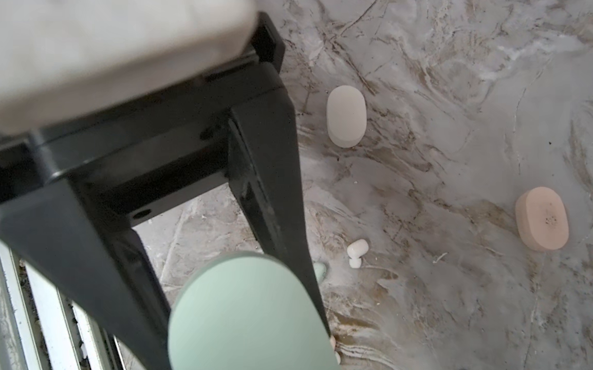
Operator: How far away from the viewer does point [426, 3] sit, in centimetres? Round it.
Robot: ~42 centimetres
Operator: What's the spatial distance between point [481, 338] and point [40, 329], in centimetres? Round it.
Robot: ~41 centimetres
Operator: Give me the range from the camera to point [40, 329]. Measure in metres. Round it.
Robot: ~0.33 metres
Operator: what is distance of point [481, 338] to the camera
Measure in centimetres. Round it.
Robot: ~32 centimetres
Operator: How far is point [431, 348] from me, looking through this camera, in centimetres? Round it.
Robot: ~31 centimetres
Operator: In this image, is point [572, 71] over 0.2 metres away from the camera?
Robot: yes
